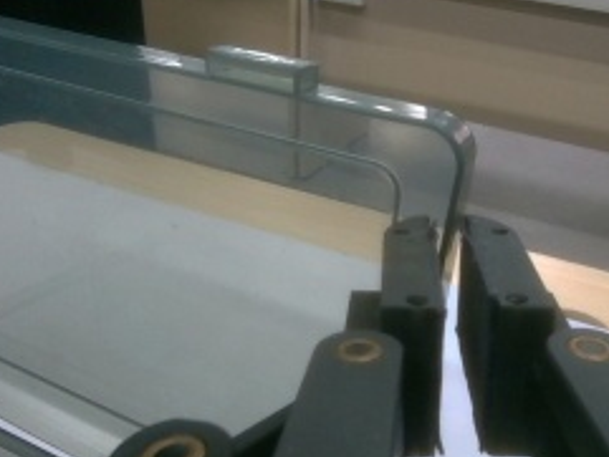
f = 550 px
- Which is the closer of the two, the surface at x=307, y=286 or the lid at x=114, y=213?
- The surface at x=307, y=286.
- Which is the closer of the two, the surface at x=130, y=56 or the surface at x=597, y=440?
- The surface at x=597, y=440.
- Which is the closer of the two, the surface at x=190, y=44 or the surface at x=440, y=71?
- The surface at x=440, y=71.
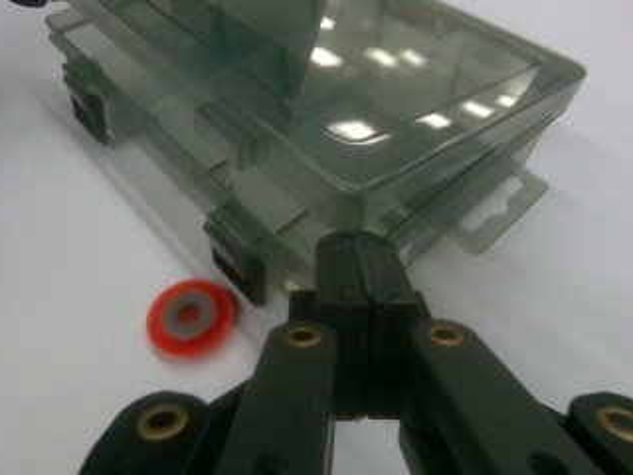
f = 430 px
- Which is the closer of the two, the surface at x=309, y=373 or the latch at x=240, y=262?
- The surface at x=309, y=373.
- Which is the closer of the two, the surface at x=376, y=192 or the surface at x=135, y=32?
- The surface at x=376, y=192.
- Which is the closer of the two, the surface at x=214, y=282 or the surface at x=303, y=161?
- The surface at x=303, y=161.
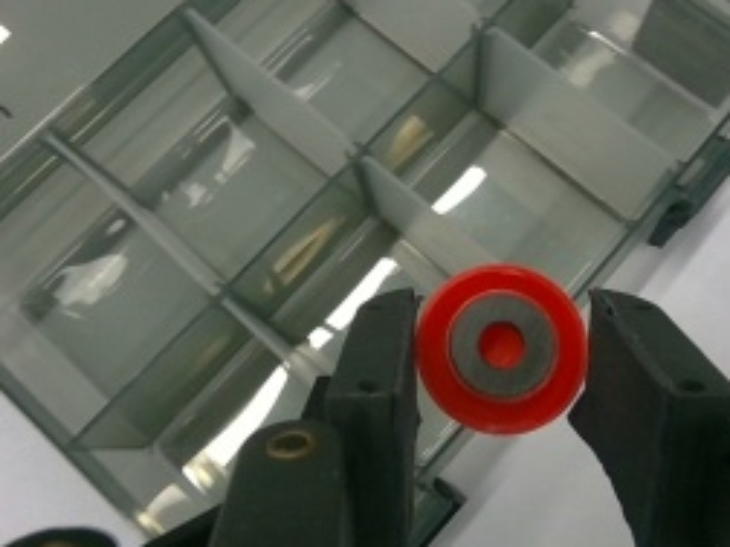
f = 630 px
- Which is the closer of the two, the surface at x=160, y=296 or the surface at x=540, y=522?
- The surface at x=540, y=522.
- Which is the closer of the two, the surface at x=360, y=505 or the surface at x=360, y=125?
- The surface at x=360, y=505.
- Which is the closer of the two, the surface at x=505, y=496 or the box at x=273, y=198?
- The surface at x=505, y=496.
